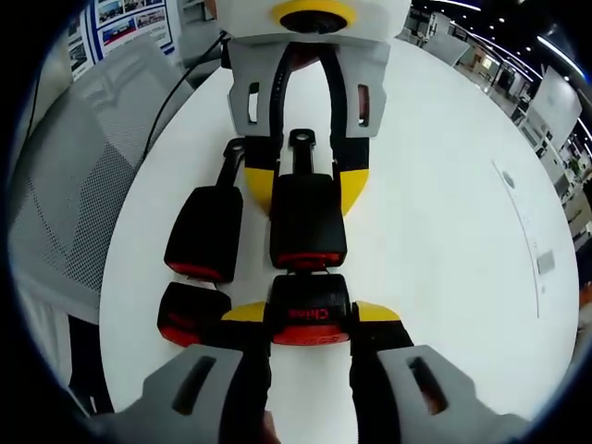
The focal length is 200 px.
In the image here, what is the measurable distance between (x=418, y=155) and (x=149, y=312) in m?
0.35

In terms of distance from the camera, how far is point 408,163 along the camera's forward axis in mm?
207

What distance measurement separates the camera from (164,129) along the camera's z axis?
246 millimetres

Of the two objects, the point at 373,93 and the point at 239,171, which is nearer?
the point at 373,93

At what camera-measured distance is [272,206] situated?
0.14m

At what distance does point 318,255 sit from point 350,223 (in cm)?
5.7

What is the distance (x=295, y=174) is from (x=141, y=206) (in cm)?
18.0

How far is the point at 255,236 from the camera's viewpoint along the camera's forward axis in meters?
0.16

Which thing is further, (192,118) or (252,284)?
(192,118)

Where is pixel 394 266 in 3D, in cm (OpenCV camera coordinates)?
(7.7, 3.8, 14.7)

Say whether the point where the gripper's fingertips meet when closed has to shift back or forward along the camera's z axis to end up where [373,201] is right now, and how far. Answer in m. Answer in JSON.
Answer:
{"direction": "forward", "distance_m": 0.052}

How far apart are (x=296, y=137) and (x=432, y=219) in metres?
0.17

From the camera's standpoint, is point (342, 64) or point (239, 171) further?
point (239, 171)

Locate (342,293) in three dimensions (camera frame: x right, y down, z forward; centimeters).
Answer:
(2.5, 4.5, 11.4)

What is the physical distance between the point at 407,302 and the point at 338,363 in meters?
0.07

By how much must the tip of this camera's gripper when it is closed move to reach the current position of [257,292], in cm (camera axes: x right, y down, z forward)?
(-3.7, -0.9, 1.0)

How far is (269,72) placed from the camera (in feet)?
0.28

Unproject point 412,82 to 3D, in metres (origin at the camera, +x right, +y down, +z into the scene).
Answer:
(0.301, -0.377, 0.371)

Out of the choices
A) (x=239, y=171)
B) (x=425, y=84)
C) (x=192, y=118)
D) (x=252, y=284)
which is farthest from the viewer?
(x=425, y=84)

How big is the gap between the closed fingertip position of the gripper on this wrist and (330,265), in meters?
0.04

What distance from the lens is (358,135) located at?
0.11 meters

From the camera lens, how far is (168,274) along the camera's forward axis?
0.14 meters

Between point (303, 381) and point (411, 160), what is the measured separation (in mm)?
256

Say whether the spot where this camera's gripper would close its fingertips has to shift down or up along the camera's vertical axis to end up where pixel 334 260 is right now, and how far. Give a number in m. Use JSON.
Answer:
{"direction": "up", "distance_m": 0.036}

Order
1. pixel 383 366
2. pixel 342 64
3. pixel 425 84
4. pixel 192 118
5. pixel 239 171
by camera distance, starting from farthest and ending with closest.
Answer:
pixel 425 84, pixel 192 118, pixel 239 171, pixel 342 64, pixel 383 366

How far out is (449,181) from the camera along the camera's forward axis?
19.9 cm

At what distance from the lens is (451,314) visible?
0.405 ft
